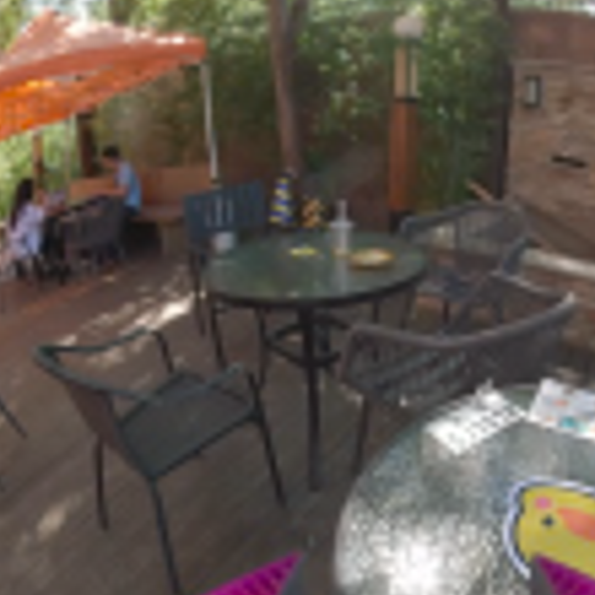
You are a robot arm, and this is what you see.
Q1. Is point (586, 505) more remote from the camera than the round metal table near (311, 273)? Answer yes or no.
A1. no

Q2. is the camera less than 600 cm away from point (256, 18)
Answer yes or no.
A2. yes

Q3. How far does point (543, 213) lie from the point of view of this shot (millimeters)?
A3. 3844 mm

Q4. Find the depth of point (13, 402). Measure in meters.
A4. 2.441 m

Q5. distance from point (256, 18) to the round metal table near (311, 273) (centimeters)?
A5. 368.7 cm

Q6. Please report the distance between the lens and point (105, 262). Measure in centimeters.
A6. 481.7 cm

